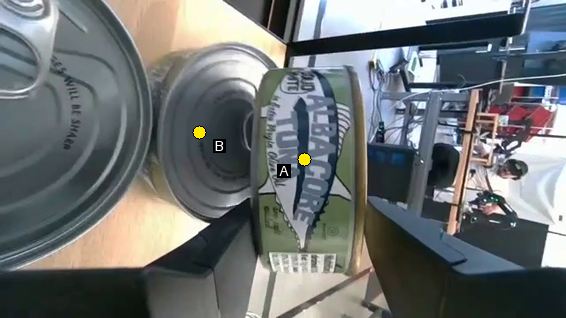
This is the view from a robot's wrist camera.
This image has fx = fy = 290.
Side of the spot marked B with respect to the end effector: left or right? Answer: left
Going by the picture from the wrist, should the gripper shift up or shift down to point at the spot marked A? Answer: up
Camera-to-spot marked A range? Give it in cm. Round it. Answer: 9cm
